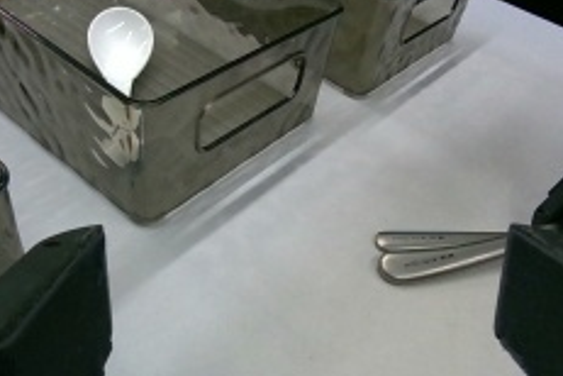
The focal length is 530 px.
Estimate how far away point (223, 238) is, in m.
0.273
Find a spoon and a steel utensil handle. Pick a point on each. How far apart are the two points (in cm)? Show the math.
Spoon: pixel (120, 40), depth ≈ 34.9 cm
Steel utensil handle: pixel (405, 267), depth ≈ 27.4 cm
Offset in the image plane ≈ 22.1 cm
Depth offset = 34.9 − 27.4 = 7.5 cm
Straight-line distance = √(offset in the image plane² + depth offset²) = √(22.1² + 7.5²) = 23.3 cm
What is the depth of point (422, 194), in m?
0.316
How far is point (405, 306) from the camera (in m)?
0.259
